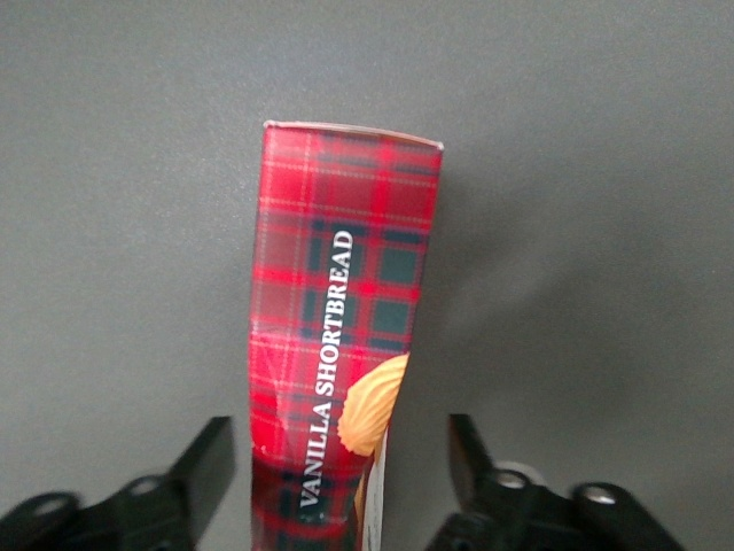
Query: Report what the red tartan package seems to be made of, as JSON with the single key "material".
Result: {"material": "cardboard"}
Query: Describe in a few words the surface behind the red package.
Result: A plain grey surface
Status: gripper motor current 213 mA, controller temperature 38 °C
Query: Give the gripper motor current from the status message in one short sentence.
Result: The gripper motor current is 213 mA.
Query: Vertical misalignment, gripper frame, to the box at [344, 297]: how much and which way?
Result: 5.8 cm up
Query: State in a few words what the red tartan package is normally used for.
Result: Holding shortbread biscuits
